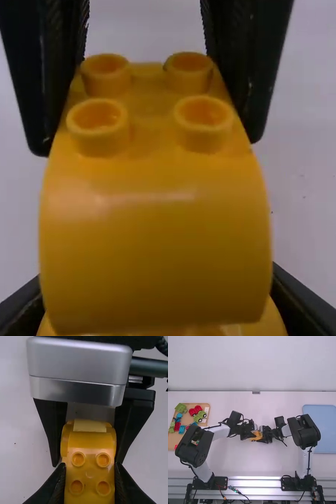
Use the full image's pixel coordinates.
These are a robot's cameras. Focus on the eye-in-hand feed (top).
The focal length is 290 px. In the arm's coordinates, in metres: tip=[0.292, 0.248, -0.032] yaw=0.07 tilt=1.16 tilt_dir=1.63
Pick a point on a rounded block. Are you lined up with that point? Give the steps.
Rounded block: at (153, 202)
Going straight down, the gripper lands at: (164, 276)
Gap right in the image ≈ -0.003 m
Gap up in the image ≈ -0.011 m (measured in the arm's xy plane; from this camera angle, the point appears above the landing spot)
Image right, in the arm's axes = (cos(yaw), sin(yaw)) = (cos(0.07), sin(0.07)) = (0.998, 0.070)
Image up, in the arm's axes = (-sin(yaw), cos(yaw)) = (-0.070, 0.998)
Move = gap right × image right + gap up × image up = -0.003 × (0.998, 0.070) + (-0.011) × (-0.070, 0.998) = (-0.002, -0.011) m
New position = tip + move = (0.292, 0.248) + (-0.002, -0.011) = (0.290, 0.237) m
Distance to move = √((-0.002)² + (-0.011)²) = 0.011 m
Lined up (within 0.02 m)? 0.011 < 0.02, so yes
